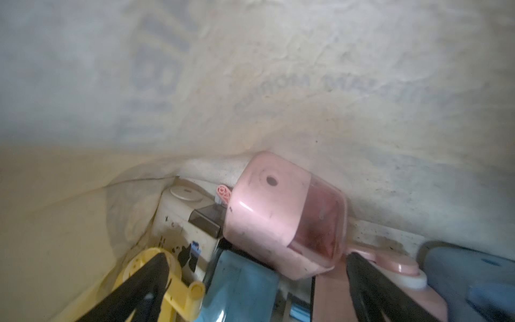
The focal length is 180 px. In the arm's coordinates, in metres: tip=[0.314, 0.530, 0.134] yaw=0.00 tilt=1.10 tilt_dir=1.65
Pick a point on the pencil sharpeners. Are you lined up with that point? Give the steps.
Pencil sharpeners: at (284, 220)
Where the gripper would land if it went straight down: (267, 274)
Error right in the image ≈ 0.015 m
Error up in the image ≈ 0.022 m
Image right, in the arm's axes = (cos(yaw), sin(yaw)) = (cos(0.00), sin(0.00)) = (1.000, 0.000)
Image up, in the arm's axes = (-sin(yaw), cos(yaw)) = (0.000, 1.000)
Move = error right × image right + error up × image up = 0.015 × (1.000, 0.000) + 0.022 × (0.000, 1.000) = (0.015, 0.022) m
Target = tip + move = (0.314, 0.530) + (0.015, 0.022) = (0.329, 0.552) m
Distance to move = √(0.015² + 0.022²) = 0.027 m
Lined up (within 0.02 m)? 0.027 ≥ 0.02, so no
